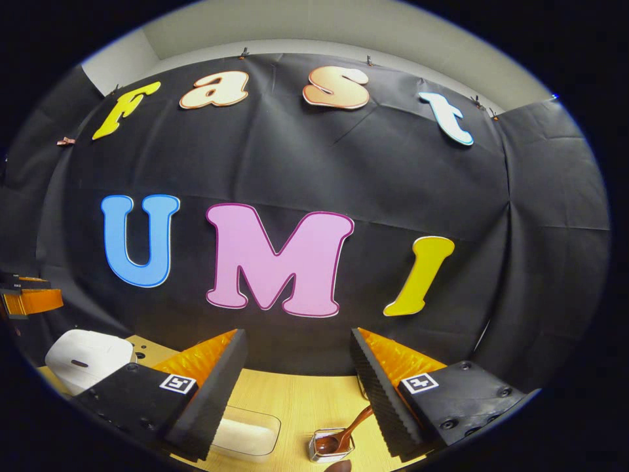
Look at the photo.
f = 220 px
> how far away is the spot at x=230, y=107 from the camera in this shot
That's 46.4 cm.
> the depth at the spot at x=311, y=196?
I'd say 50.0 cm.
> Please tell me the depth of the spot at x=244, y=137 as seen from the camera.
The depth is 47.5 cm.
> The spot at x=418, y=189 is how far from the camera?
The depth is 54.1 cm.
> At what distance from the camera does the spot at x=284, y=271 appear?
It's about 49.6 cm away.
